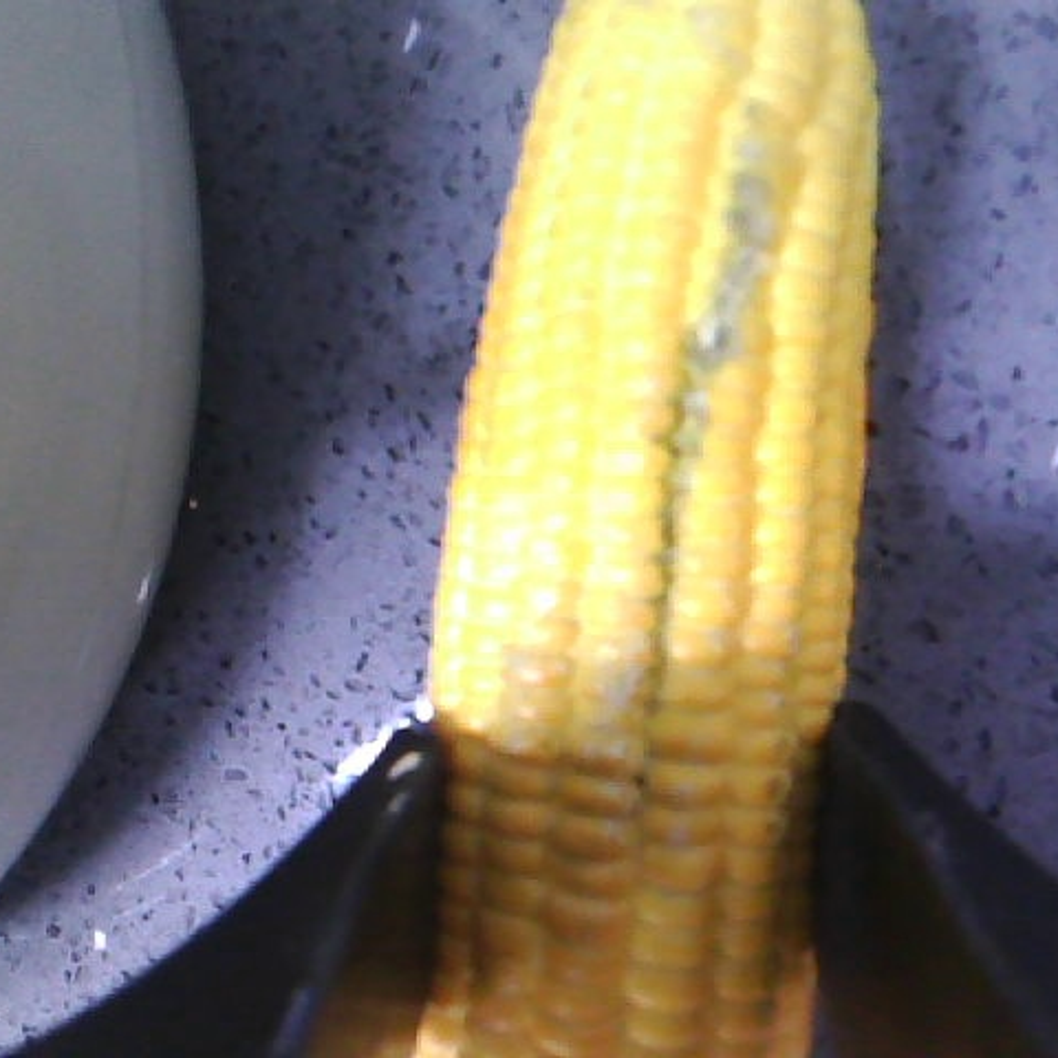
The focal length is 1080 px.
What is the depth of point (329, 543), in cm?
15.1
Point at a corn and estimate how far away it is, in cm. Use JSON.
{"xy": [644, 594], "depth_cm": 9.3}
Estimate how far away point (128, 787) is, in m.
0.16
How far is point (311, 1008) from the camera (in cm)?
6.9
